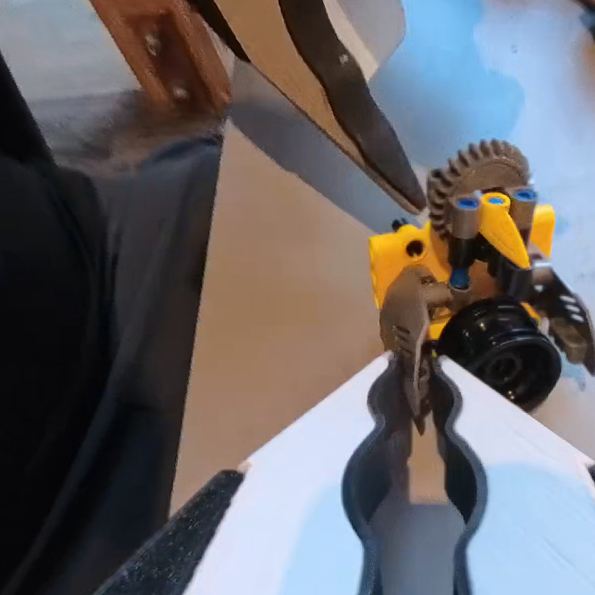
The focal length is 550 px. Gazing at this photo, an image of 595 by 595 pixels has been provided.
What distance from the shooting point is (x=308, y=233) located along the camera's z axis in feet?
0.72

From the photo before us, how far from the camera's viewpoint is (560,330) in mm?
142

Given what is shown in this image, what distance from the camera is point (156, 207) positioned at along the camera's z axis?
0.38 metres

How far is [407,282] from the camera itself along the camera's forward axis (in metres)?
0.15

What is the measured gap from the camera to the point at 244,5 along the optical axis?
0.584 feet

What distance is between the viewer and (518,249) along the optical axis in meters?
0.13

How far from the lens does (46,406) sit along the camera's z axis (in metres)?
0.29

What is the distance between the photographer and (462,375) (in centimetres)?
11.8

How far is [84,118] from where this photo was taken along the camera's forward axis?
1.47 m
